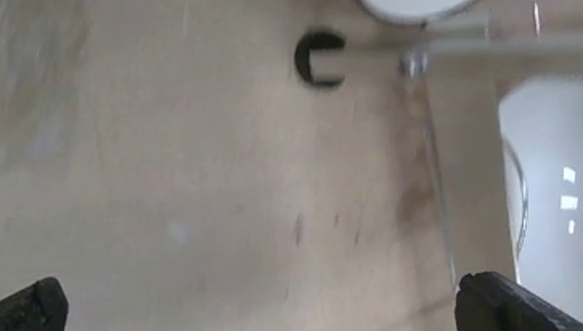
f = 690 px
<question>How far away from the viewer does the spot at pixel 322,296 sit? Answer in cm. Leave out the unit.</question>
<answer>28.7</answer>
<question>Not the pixel distance, the real one: how far is the spot at pixel 325,270 from the spot at pixel 52,192? Answer in cm. Leave out the unit.</question>
<answer>11.7</answer>
<question>Check if the spot at pixel 52,192 is closer to camera than the spot at pixel 325,270. (Y/N)</question>
<answer>Y</answer>
<question>Estimate the real-world distance between the spot at pixel 550,164 and the spot at pixel 122,251. Answer in cm. Leave out the unit.</question>
<answer>16.5</answer>
<question>Depth estimate for the spot at pixel 360,172, please. Answer in cm. Leave out the unit.</question>
<answer>29.3</answer>
<question>Now find how far the spot at pixel 360,172 is from the spot at pixel 322,296. Answer in cm. Leave out the unit.</question>
<answer>5.4</answer>
